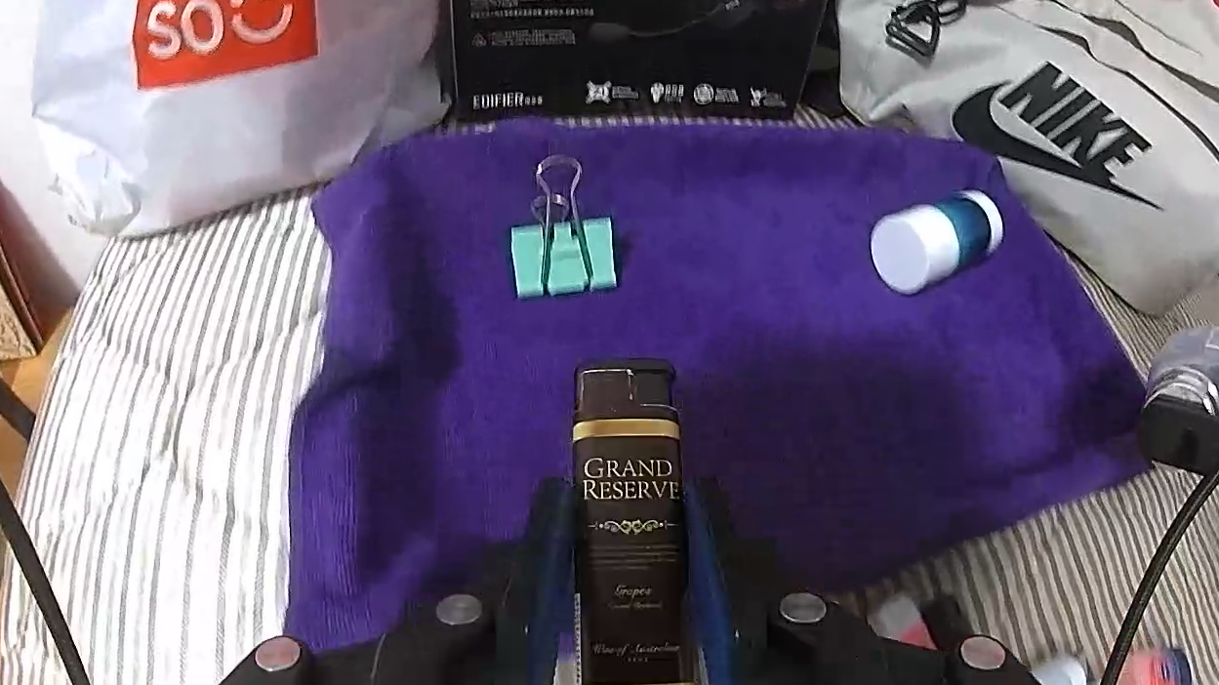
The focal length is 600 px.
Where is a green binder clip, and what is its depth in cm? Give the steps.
Pixel: (563, 252)
Endpoints: (553, 155), (566, 294)
Span in the image = √((566 - 553)² + (294 - 155)²) = 140 px
True span ≈ 5.7 cm
Depth = focal length · true span / span in the image = 600 · 5.7 / 140 = 24.4 cm
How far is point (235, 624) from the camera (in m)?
0.154
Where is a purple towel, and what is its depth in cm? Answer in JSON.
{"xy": [872, 428], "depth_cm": 21.9}
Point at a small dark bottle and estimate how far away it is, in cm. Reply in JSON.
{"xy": [633, 644], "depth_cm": 10.4}
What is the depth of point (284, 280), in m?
0.245
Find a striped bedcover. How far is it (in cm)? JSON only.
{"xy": [156, 481], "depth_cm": 17.9}
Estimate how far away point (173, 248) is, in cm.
25.1
